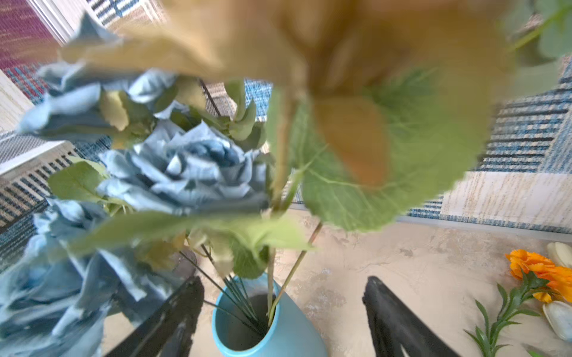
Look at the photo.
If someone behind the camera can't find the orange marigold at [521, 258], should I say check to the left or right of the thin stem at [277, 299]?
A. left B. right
B
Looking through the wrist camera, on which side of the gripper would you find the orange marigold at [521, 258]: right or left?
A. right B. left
A
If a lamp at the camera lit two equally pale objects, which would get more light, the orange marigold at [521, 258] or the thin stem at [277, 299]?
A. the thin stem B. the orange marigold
A
